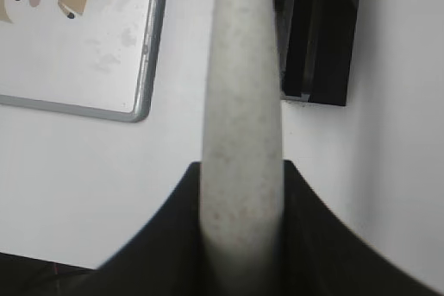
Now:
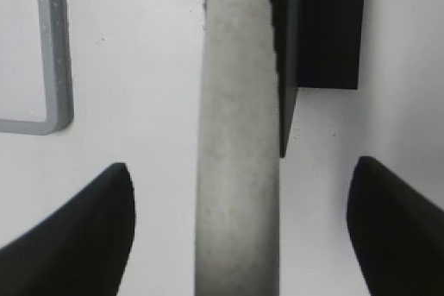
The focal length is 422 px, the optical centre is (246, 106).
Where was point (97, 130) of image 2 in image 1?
[166, 122]
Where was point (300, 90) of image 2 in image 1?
[308, 104]
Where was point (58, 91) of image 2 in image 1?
[145, 91]
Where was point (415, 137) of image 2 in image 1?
[382, 141]
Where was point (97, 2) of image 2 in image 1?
[182, 37]
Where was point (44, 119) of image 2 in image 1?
[131, 111]
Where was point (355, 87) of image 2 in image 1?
[344, 105]
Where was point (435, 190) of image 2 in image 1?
[396, 180]
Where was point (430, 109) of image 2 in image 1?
[392, 122]
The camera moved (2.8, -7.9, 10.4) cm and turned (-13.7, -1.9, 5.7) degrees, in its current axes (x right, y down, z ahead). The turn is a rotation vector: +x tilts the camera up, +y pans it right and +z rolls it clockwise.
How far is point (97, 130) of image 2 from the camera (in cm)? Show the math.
Same point in image 1: (166, 122)
Lens distortion: small
With the camera's turn undone = (166, 122) rotated by (13.7, 1.9, -5.7) degrees = (176, 28)
Disparity in y = 28 - 130 = -102 px
Pixels from centre = 28 - 106 = -78 px
Depth = (focal length * move down - pixels from centre * move ahead) / disparity = (422 * (-7.9) - (-78) * 10.4) / (-102) = (-3333.8 - (-811.2)) / (-102) = -2522.6 / (-102) = 24.7 cm
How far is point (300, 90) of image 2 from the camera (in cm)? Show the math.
Same point in image 1: (308, 104)
Lens distortion: small
With the camera's turn undone = (308, 104) rotated by (13.7, 1.9, -5.7) degrees = (319, -6)
Disparity in y = -6 - 90 = -96 px
Pixels from centre = -6 - 106 = -112 px
Depth = (focal length * move down - pixels from centre * move ahead) / disparity = (422 * (-7.9) - (-112) * 10.4) / (-96) = (-3333.8 - (-1164.8)) / (-96) = -2169 / (-96) = 22.6 cm
